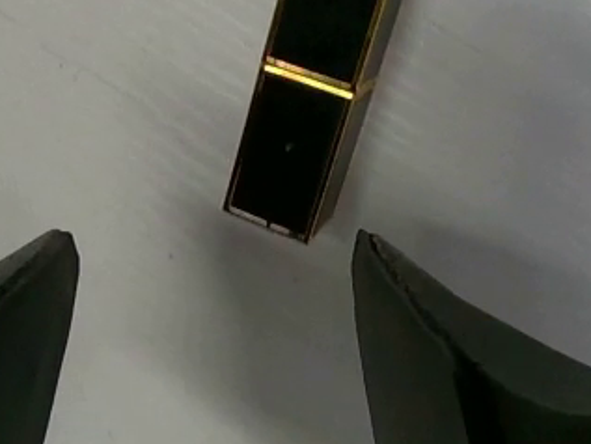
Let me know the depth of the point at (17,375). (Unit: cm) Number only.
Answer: 11.2
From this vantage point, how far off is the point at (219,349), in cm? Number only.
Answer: 21.2
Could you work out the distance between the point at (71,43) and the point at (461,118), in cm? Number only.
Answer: 10.7
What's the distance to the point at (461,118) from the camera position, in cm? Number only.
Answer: 17.1
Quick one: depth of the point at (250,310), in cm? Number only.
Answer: 20.5
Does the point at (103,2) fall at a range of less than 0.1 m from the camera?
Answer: No.
